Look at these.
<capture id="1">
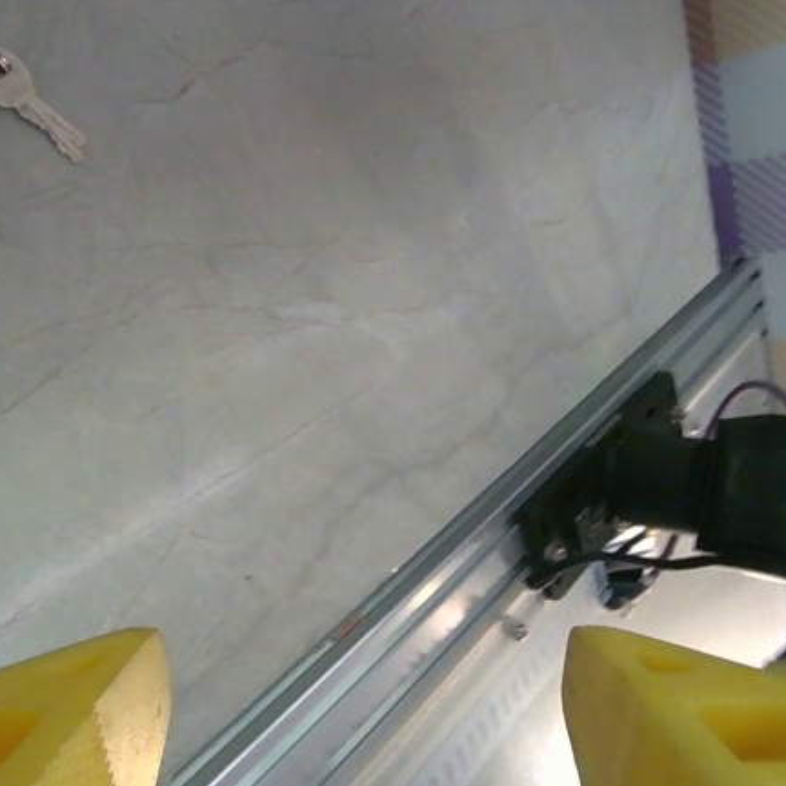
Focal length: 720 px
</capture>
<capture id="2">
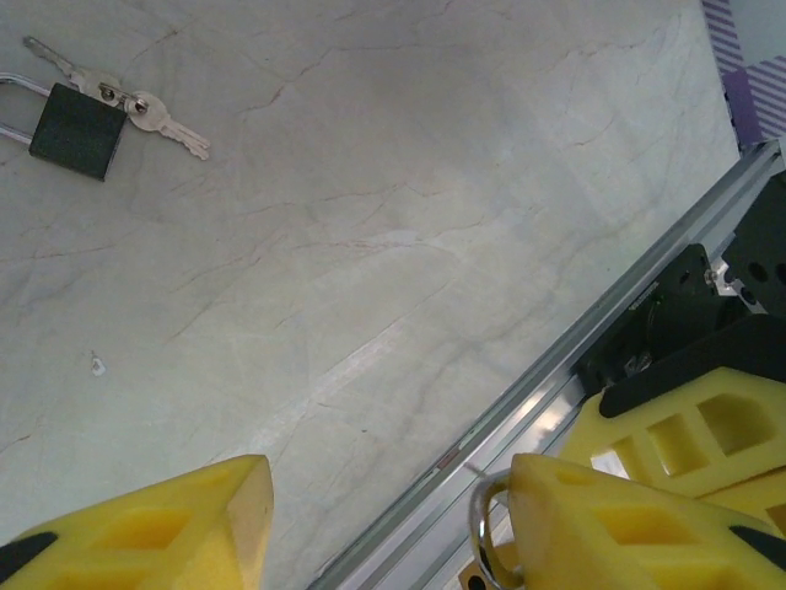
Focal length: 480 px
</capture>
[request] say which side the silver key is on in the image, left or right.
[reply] left
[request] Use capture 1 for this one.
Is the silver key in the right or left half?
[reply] left
